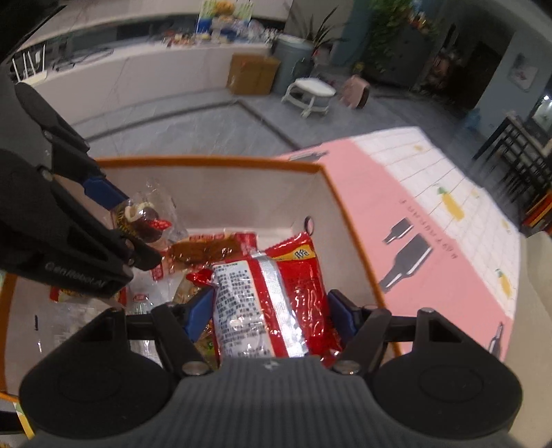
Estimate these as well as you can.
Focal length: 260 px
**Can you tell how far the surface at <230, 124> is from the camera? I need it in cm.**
Somewhere near 120 cm.

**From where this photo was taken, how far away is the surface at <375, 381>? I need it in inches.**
About 2 in from the camera.

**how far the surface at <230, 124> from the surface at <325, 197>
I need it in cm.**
Somewhere around 110 cm.

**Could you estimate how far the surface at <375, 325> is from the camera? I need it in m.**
That's 0.08 m.

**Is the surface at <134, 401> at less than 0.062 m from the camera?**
Yes.

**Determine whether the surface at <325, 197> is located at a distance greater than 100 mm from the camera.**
Yes.

